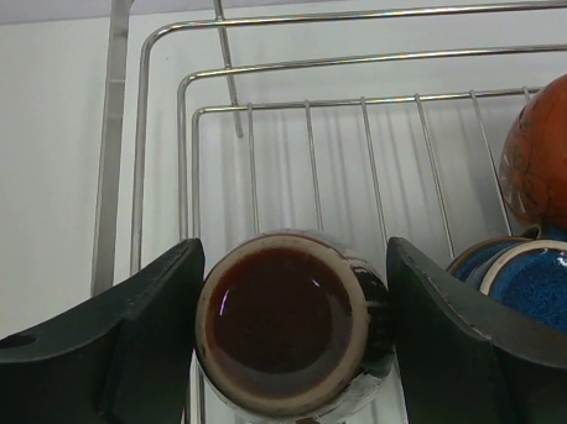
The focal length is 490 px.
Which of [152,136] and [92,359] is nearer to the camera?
[92,359]

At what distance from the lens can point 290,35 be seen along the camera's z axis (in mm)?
292

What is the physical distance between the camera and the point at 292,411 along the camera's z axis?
10.7cm

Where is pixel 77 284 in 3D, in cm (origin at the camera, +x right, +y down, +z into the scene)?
(-10.3, 3.6, 24.4)

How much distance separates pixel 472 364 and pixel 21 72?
303 millimetres

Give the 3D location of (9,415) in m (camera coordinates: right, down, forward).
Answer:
(-0.030, 0.022, 0.054)

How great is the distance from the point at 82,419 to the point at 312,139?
0.637 ft

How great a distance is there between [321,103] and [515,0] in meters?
0.15

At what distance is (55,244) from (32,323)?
1.58 inches

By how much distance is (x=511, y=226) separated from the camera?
248 millimetres

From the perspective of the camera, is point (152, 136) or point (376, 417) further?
point (152, 136)

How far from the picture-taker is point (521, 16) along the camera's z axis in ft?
0.97

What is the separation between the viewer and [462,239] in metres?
0.25

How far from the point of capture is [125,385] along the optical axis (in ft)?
0.26

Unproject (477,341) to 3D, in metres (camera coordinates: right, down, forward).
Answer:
(0.029, 0.020, 0.073)

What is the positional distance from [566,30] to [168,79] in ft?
0.81

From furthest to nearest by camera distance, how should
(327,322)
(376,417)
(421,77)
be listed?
(421,77), (376,417), (327,322)

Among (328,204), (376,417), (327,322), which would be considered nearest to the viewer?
(327,322)

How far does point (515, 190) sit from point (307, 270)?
136mm

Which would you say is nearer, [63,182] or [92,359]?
[92,359]

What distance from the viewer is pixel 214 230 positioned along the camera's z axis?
252 mm

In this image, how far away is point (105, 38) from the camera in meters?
0.29

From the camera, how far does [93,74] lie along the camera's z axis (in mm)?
286
